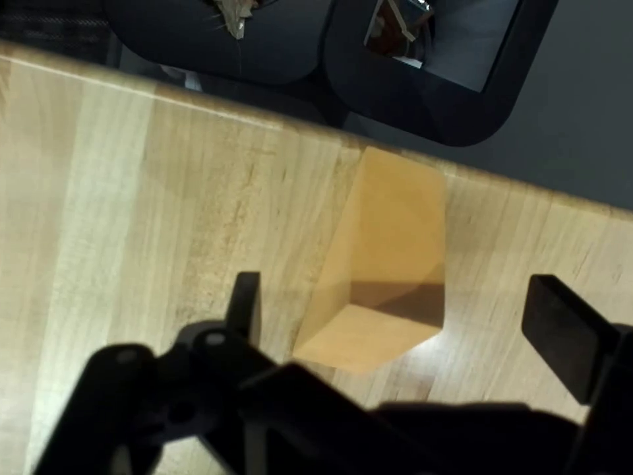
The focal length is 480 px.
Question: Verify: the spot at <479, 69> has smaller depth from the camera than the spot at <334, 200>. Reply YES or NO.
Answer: NO

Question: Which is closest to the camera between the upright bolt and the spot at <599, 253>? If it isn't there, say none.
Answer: none

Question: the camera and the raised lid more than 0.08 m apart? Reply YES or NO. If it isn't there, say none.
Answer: none

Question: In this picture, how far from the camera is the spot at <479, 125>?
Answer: 0.681 m

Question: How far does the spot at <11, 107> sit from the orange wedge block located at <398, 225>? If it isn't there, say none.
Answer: 0.156 m

